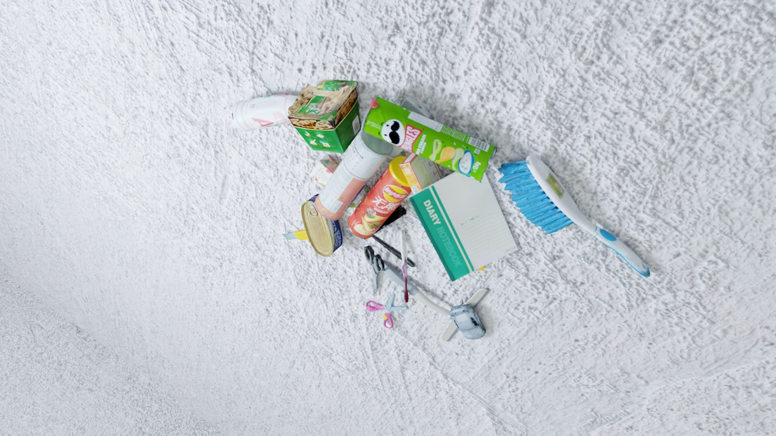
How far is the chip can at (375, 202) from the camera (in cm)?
115.6
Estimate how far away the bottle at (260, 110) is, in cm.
116.8
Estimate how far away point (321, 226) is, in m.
1.288
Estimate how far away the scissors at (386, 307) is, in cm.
143.7
